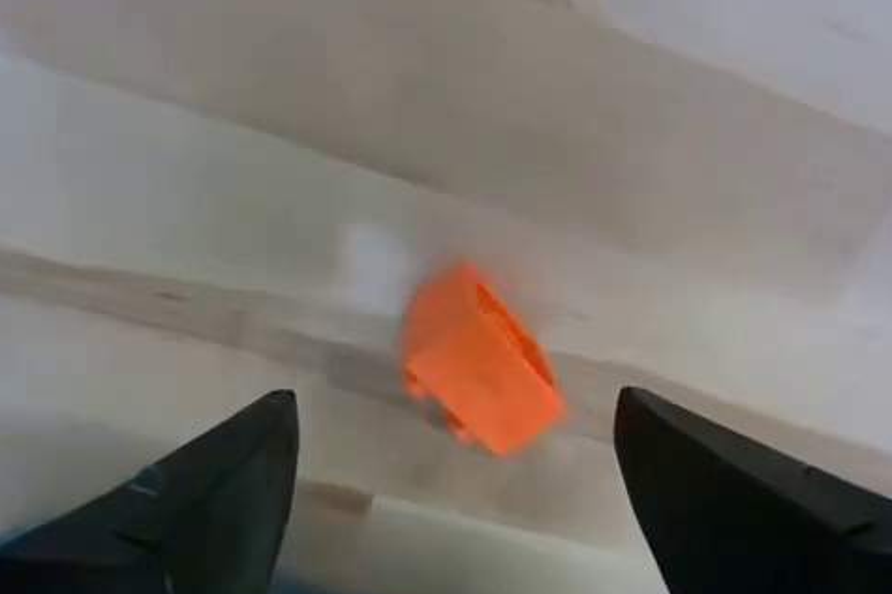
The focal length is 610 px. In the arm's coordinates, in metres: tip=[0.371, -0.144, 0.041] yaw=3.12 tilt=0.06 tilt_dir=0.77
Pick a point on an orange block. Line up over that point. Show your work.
Orange block: at (479, 359)
Going straight down, the gripper lands at: (467, 370)
Error right in the image ≈ 0.003 m
Error up in the image ≈ 0.003 m
Image right, in the arm's axes = (cos(yaw), sin(yaw)) = (cos(3.12), sin(3.12)) = (-1.000, 0.022)
Image up, in the arm's axes = (-sin(yaw), cos(yaw)) = (-0.022, -1.000)
Move = error right * image right + error up * image up = 0.003 * (-1.000, 0.022) + 0.003 * (-0.022, -1.000) = (-0.003, -0.003) m
Target = tip + move = (0.371, -0.144) + (-0.003, -0.003) = (0.368, -0.147) m
Length of the move = sqrt((-0.003)^2 + (-0.003)^2) = 0.004 m
Lined up to begin with (within 0.02 m)? 0.004 < 0.02, so yes
